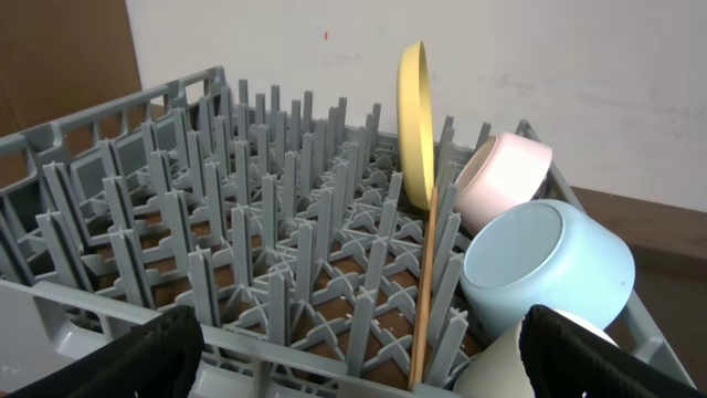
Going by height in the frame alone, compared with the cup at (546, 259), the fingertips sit lower.
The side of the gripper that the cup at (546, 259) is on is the right.
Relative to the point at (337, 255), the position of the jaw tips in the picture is lower.
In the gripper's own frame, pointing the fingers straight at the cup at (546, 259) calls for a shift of 0.120 m right and 0.061 m down.
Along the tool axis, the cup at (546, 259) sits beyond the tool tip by 0.116 m.
